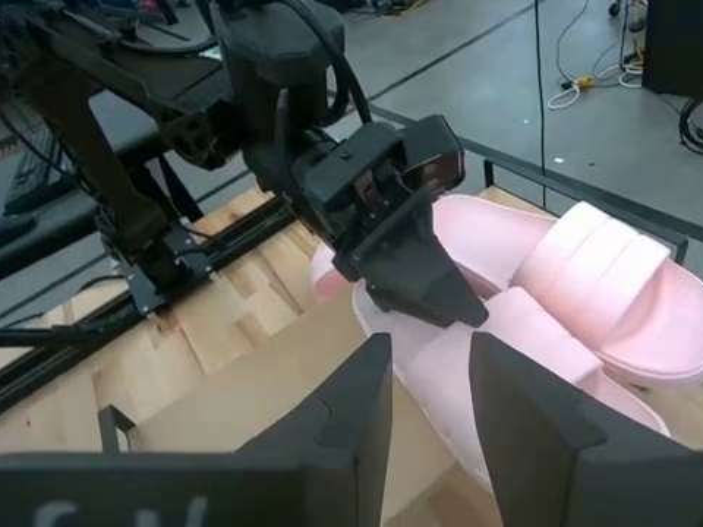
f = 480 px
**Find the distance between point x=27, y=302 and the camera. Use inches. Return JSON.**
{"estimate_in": 102}

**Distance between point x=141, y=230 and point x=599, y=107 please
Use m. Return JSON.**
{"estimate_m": 2.37}

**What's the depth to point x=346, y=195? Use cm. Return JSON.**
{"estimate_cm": 23}

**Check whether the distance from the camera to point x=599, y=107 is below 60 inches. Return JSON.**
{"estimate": false}

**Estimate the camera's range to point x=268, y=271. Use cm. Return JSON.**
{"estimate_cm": 75}

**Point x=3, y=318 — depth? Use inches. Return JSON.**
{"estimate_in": 101}

